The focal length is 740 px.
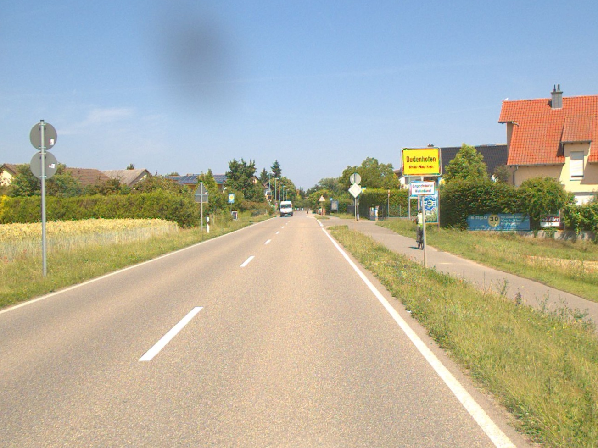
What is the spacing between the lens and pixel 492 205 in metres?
45.8

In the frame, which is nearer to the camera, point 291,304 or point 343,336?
point 343,336

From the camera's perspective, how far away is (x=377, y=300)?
1262cm

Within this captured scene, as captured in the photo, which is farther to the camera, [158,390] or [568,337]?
[568,337]

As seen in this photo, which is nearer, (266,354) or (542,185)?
(266,354)

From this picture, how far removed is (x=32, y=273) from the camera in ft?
54.0

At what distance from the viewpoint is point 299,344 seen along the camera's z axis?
8.49 metres

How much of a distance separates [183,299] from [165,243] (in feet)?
66.9

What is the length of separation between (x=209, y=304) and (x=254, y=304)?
2.35 ft

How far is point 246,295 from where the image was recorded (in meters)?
13.2

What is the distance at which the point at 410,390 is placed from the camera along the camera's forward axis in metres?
6.37

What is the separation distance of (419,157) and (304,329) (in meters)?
8.85

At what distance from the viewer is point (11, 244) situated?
2012 centimetres

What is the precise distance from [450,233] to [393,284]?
33.6 meters

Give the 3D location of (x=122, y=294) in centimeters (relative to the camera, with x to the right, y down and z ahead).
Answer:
(-329, 126, 1404)

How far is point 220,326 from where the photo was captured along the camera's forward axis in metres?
9.91

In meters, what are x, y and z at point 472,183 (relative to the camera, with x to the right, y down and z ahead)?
(10.97, -2.43, 46.23)

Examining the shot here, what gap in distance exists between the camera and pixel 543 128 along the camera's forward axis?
5651cm

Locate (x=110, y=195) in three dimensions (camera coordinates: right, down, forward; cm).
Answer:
(-1582, -229, 6318)

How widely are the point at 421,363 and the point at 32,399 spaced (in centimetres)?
364

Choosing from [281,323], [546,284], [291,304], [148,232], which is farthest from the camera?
[148,232]

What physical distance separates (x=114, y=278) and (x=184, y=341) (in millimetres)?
9612

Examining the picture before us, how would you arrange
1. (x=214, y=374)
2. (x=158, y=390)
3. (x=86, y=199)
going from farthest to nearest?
(x=86, y=199) → (x=214, y=374) → (x=158, y=390)
